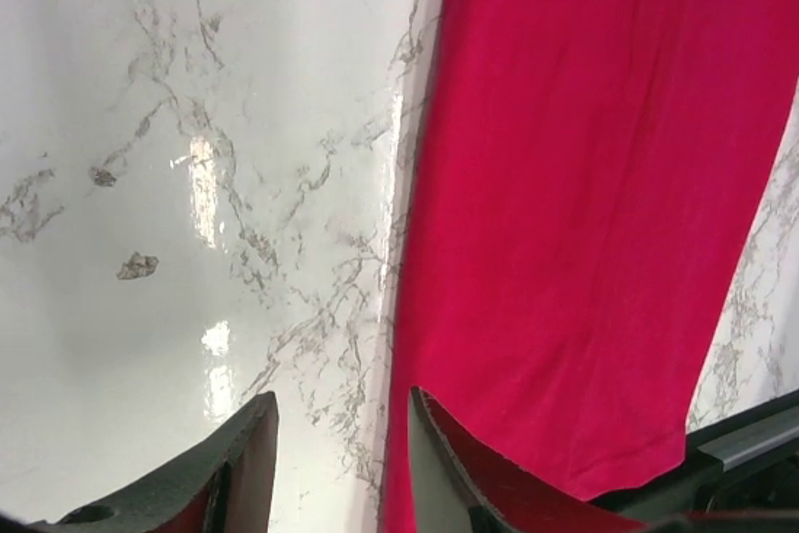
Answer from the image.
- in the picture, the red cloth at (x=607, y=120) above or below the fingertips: above
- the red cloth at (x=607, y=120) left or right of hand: right
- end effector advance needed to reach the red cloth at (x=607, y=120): 11.7 cm
